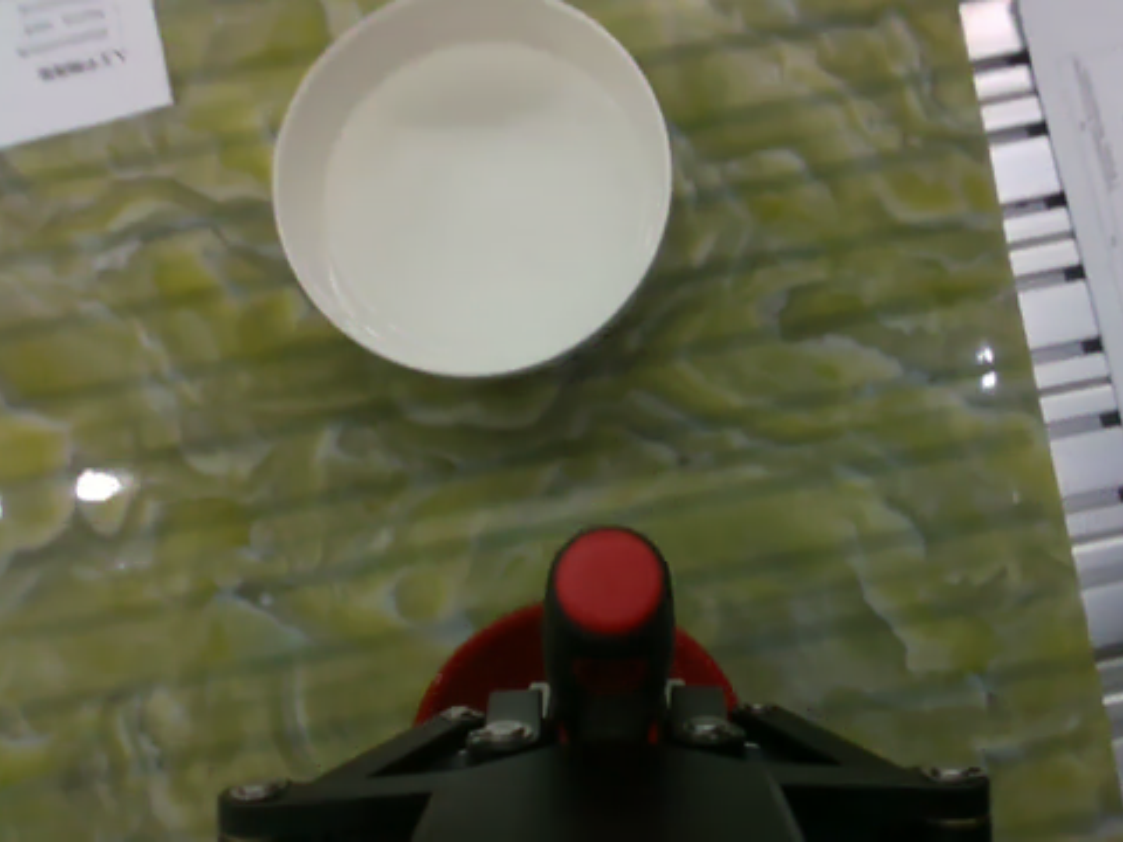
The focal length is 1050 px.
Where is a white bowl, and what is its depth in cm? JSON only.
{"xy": [471, 167], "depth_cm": 54.5}
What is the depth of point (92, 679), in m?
0.56
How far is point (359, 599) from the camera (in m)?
0.56
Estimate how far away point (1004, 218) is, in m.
0.56
